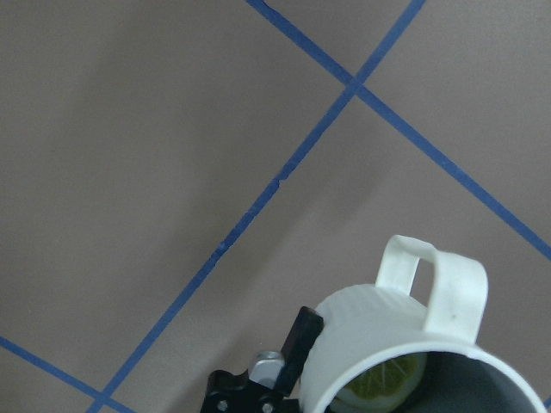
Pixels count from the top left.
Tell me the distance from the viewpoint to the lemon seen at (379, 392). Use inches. 8.1 in
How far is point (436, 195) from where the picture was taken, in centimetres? 36.4 cm
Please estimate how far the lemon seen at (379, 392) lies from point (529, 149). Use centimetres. 27.3 cm
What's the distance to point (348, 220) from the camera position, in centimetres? 36.7 cm
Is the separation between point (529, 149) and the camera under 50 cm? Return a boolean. True
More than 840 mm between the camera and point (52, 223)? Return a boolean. False
